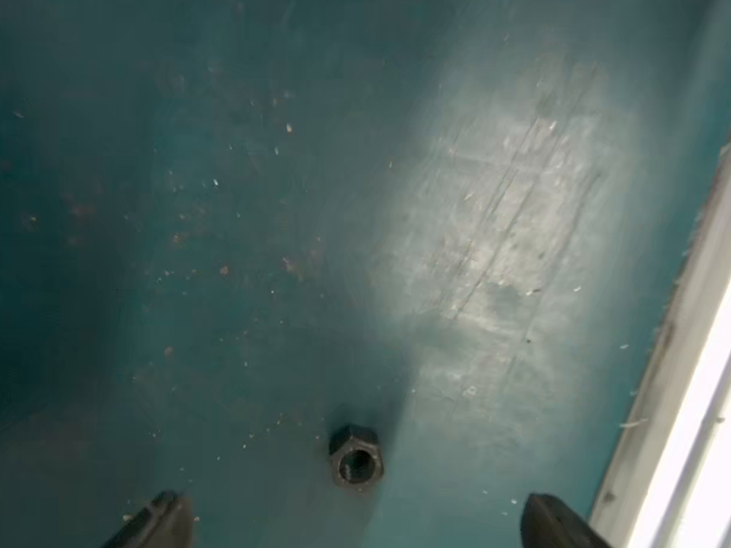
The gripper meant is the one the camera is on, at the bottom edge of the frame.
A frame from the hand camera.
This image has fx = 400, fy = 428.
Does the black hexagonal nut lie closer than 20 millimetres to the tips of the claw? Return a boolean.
false
